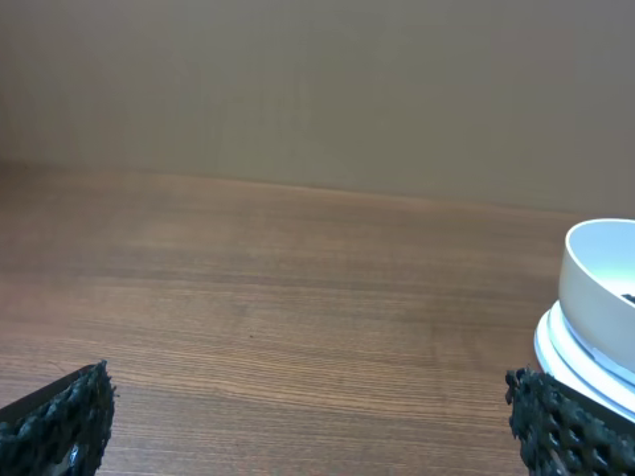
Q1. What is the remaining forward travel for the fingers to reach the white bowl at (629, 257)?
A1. 24.7 centimetres

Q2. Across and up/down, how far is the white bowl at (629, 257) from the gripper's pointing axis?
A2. right: 25.9 centimetres; down: 10.0 centimetres

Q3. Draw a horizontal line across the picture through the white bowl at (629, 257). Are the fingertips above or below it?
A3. below

